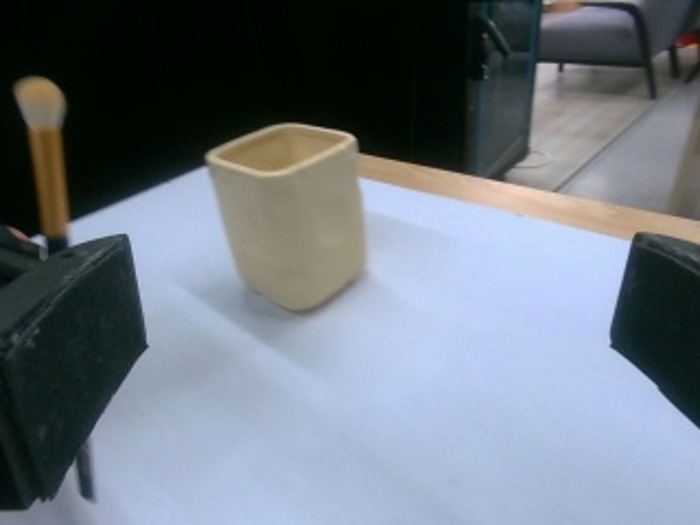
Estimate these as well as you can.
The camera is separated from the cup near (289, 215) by 11.7 inches.
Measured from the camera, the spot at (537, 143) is 98.7 inches away.
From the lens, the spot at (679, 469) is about 8.7 inches away.
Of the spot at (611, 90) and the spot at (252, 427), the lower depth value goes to the spot at (252, 427).
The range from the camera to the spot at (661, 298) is 3.2 inches.
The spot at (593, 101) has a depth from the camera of 119.7 inches.
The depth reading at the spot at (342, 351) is 12.1 inches.
